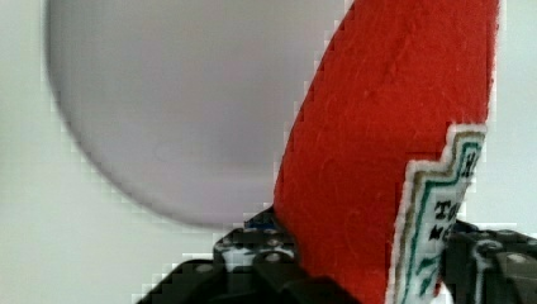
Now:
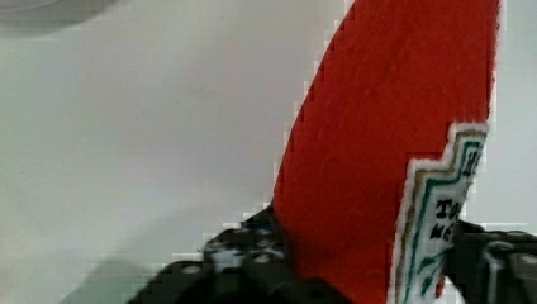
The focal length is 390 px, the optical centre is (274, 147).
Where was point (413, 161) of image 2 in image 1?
moved
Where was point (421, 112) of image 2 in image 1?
moved
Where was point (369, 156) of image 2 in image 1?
moved
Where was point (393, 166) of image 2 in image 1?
moved
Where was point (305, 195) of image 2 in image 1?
moved
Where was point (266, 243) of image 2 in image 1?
on the gripper
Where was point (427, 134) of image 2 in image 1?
moved
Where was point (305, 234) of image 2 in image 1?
moved
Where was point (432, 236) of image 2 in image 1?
moved
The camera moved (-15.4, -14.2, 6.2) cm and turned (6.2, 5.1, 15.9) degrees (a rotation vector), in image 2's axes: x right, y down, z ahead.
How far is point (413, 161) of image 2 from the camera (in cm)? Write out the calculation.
Same point in image 1: it moved, so can't triangulate
Depth by eye ≈ 12.8 cm
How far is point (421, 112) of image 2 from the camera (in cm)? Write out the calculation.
Same point in image 1: it moved, so can't triangulate
Depth by eye ≈ 12.3 cm
